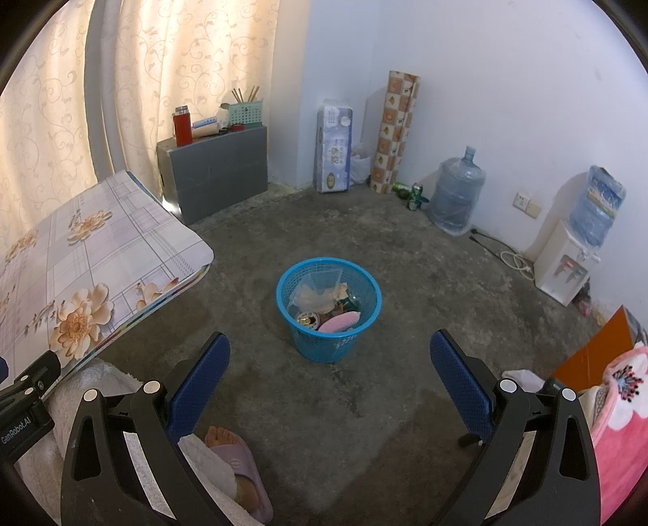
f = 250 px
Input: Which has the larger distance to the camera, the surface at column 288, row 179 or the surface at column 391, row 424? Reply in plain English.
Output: The surface at column 288, row 179, it's more distant.
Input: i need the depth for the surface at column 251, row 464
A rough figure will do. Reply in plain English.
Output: Depth: 40 centimetres.
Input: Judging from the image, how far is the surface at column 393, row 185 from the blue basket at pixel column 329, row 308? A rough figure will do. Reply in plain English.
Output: They're about 120 centimetres apart.
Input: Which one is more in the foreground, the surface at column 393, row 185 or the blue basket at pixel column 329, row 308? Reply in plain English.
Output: The blue basket at pixel column 329, row 308 sits closer.
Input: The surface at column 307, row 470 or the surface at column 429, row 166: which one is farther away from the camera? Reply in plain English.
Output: The surface at column 429, row 166 sits farther back.
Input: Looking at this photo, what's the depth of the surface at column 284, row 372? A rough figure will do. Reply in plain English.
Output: That's 63 centimetres.
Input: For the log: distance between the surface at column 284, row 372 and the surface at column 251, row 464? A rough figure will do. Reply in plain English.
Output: Somewhere around 28 centimetres.
